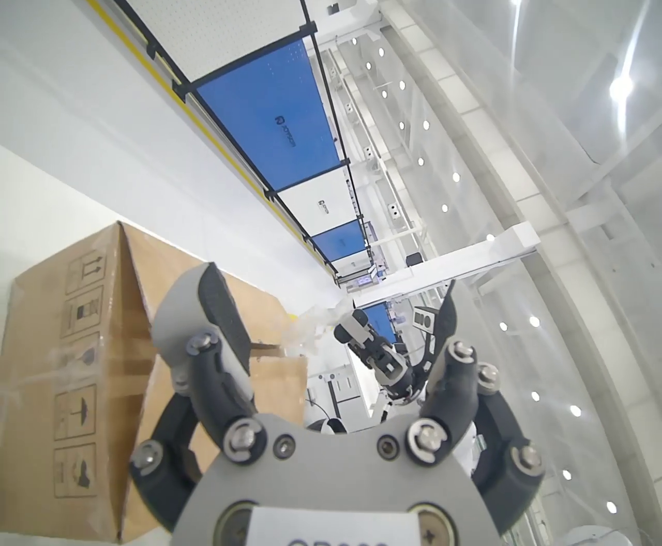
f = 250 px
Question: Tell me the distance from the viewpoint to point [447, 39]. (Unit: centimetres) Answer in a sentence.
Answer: Along the camera's viewing axis, point [447, 39] is 554.1cm out.

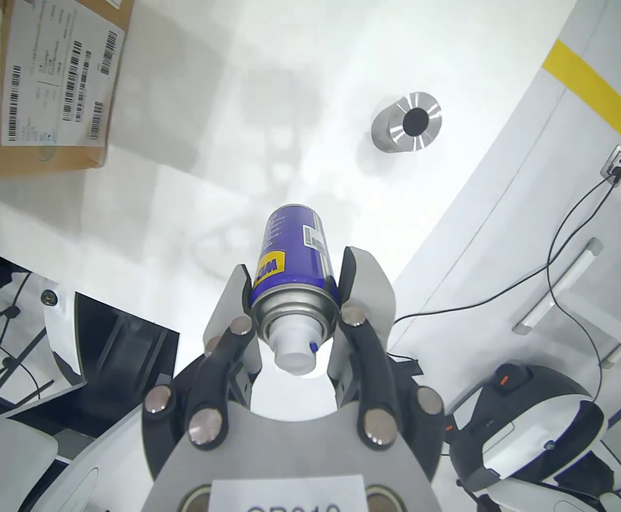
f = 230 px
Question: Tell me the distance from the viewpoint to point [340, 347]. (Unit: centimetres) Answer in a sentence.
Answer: Along the camera's viewing axis, point [340, 347] is 8.4cm out.

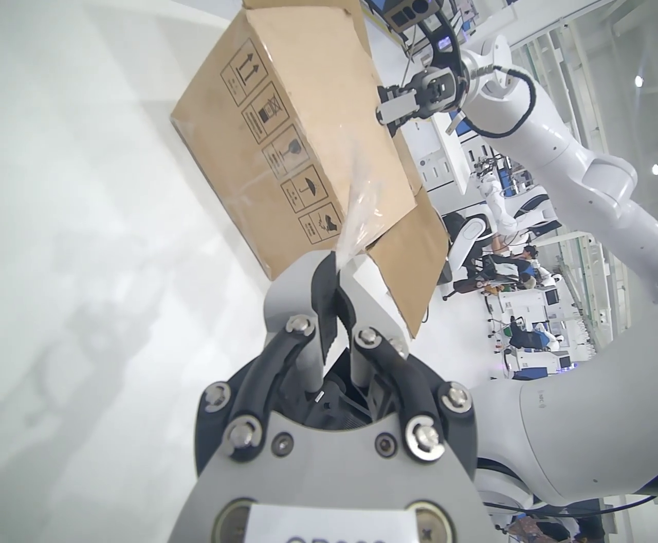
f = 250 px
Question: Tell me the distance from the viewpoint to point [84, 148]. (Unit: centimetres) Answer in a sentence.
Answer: Along the camera's viewing axis, point [84, 148] is 21.3cm out.

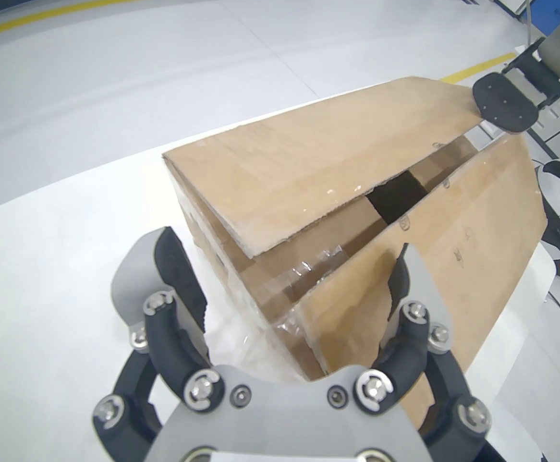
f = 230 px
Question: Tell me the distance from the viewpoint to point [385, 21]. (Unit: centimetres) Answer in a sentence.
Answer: Along the camera's viewing axis, point [385, 21] is 206.0cm out.

